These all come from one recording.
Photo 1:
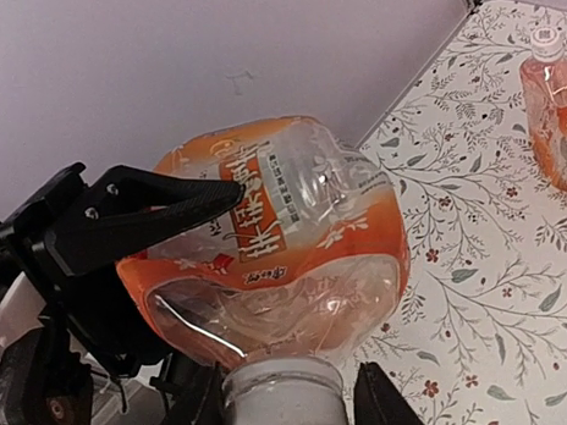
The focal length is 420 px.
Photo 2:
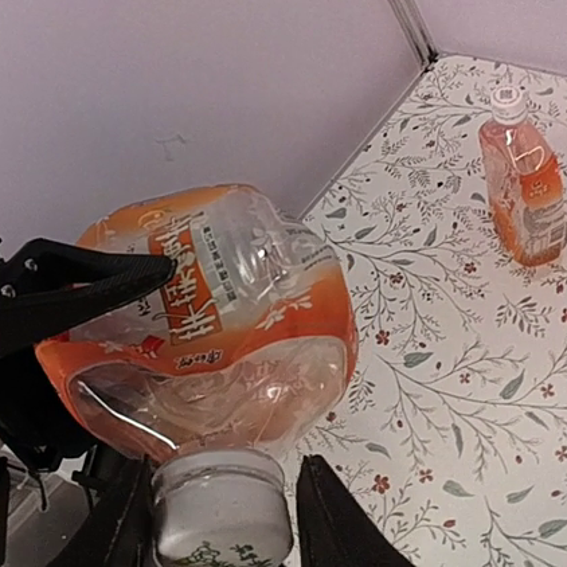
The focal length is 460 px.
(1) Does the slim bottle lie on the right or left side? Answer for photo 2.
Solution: right
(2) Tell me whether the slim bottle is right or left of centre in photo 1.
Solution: right
